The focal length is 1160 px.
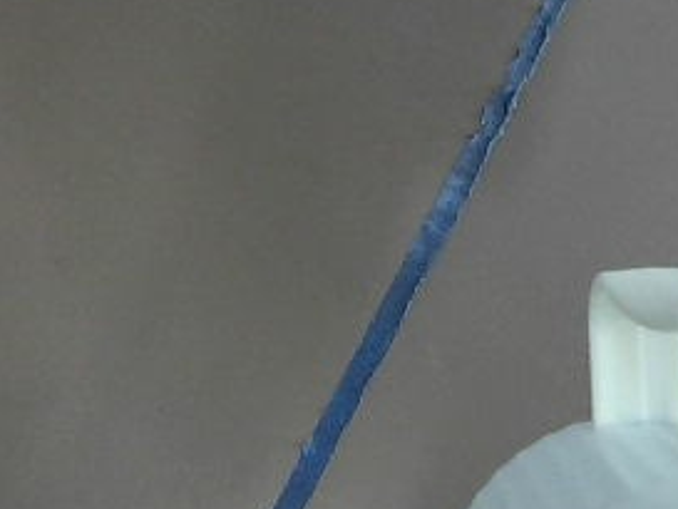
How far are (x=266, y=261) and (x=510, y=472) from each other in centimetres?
19.2

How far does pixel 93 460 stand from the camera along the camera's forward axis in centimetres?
39.6

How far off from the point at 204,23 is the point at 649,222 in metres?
0.16

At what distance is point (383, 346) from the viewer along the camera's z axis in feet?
1.28

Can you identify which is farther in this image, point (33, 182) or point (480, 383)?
point (480, 383)

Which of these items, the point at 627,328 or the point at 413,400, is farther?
the point at 413,400

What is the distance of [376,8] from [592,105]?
7.7cm

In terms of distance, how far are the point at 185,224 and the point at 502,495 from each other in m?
0.20

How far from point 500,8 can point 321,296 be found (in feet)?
0.36

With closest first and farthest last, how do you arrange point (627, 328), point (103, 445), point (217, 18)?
1. point (627, 328)
2. point (217, 18)
3. point (103, 445)

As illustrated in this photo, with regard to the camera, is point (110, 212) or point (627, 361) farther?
point (110, 212)

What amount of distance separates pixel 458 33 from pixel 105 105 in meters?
0.11

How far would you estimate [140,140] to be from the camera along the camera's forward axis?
0.36 metres

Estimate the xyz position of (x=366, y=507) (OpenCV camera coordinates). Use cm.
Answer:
(1.0, 8.9, 41.2)

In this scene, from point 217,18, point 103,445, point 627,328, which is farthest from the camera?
point 103,445

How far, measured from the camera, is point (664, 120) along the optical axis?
14.63 inches

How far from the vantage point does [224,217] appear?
0.37 metres

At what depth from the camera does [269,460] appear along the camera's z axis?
0.40m

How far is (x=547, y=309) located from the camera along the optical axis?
392 mm

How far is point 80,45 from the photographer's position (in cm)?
34.8

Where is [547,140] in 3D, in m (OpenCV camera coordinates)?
(0.068, -0.037, 0.371)

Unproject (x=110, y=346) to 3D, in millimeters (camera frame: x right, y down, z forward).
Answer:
(-74, 30, 383)

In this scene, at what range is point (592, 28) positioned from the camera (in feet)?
1.18
